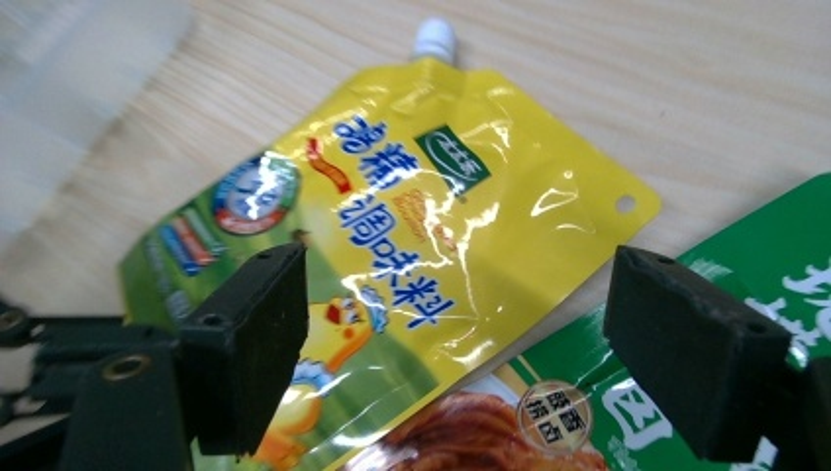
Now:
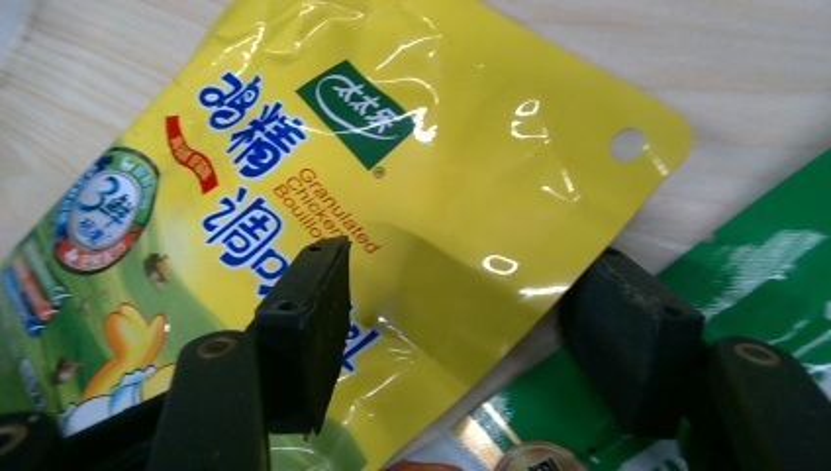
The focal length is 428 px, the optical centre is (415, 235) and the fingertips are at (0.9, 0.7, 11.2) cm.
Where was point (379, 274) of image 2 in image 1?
[457, 265]
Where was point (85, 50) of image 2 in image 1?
[225, 74]
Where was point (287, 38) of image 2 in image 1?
[407, 103]
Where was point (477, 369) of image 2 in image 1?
[514, 334]
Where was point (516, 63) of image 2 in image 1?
[559, 146]
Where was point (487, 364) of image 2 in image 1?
[521, 331]
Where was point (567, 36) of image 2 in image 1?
[589, 132]
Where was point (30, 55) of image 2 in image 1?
[176, 70]
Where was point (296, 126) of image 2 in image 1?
[412, 161]
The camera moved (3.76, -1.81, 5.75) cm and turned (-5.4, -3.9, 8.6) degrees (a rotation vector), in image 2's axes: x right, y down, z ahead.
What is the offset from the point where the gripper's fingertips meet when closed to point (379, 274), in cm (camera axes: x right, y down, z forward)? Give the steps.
In image 1: (457, 265)
Lens distortion: small
Without the rotation = (457, 265) rotated by (5.4, 3.9, -8.6) degrees = (488, 216)
Disparity in x = 488 - 379 = 109 px
Pixels from centre = 488 - 415 = 73 px
Depth = (focal length · move right - pixels from centre · move ahead) / disparity = (428 · 3.76 - 73 · 5.75) / 109 = (1609.28 - 419.75) / 109 = 1189.53 / 109 = 10.9 cm
Right of the camera = (x - centre x) · depth / focal length = (379 - 415) · 10.9 / 428 = -0.9 cm
Down from the camera = (y - centre y) · depth / focal length = (274 - 235) · 10.9 / 428 = 1.0 cm
From the fingertips = (right, down, depth) - fingertips = (-0.9, 1.0, 10.9) - (0.9, 0.7, 11.2) = (-1.8, 0.3, -0.3) cm
Between the fingers? yes
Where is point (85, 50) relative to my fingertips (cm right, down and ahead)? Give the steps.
In image 1: (225, 74)
Lens distortion: small
Without the rotation = (225, 74) rotated by (5.4, 3.9, -8.6) degrees = (228, 61)
Disparity in x = 228 - 85 = 143 px
Pixels from centre = 228 - 415 = -187 px
Depth = (focal length · move right - pixels from centre · move ahead) / disparity = (428 · 3.76 - (-187) · 5.75) / 143 = (1609.28 - (-1075.25)) / 143 = 2684.53 / 143 = 18.8 cm
Right of the camera ≈ -14.7 cm
Down from the camera ≈ -8.2 cm
From the fingertips = (right, down, depth) - fingertips = (-14.7, -8.2, 18.8) - (0.9, 0.7, 11.2) = (-15.6, -8.9, 7.6) cm
Between the fingers? no
